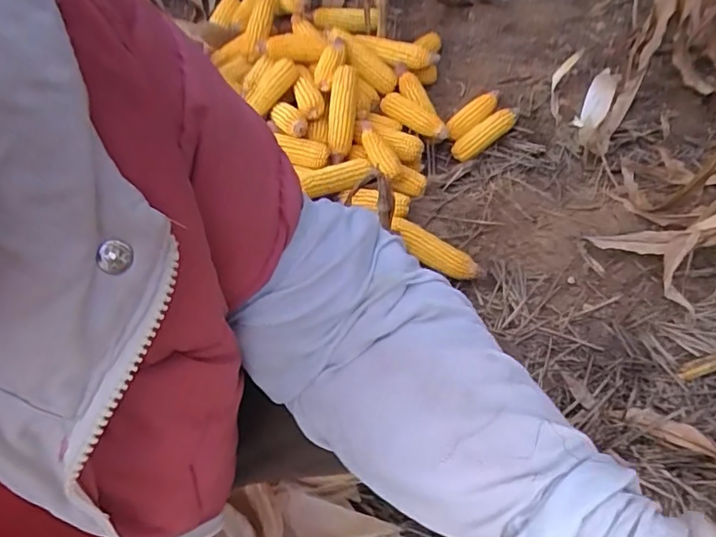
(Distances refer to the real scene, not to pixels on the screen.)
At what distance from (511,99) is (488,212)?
27.9 cm

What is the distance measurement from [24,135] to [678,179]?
121.6 cm

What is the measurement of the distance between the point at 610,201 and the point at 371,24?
71.3 centimetres

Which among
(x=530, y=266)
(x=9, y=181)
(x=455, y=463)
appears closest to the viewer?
(x=9, y=181)

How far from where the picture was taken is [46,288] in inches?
6.73

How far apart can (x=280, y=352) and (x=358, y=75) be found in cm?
99.0

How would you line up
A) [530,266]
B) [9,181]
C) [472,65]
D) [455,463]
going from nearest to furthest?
[9,181] → [455,463] → [530,266] → [472,65]

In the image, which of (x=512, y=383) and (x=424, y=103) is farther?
(x=424, y=103)

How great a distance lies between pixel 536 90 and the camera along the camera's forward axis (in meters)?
1.225

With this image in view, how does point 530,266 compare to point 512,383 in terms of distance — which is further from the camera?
point 530,266

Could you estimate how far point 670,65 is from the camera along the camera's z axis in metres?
1.262

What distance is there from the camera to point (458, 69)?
4.407 ft

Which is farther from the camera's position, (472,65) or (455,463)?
(472,65)

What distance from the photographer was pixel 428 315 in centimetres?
35.4

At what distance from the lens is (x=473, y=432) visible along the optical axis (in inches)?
12.22

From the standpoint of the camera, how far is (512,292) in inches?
40.49

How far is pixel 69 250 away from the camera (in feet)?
0.568

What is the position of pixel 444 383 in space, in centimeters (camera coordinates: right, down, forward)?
(5.1, 6.7, 31.8)

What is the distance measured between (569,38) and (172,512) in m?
1.430

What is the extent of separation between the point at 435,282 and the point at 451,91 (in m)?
0.982

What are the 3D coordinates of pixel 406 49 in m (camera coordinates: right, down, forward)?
(0.108, -0.490, 1.222)

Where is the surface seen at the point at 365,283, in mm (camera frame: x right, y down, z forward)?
(5, 10, 342)

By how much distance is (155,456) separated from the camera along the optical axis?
25.7cm
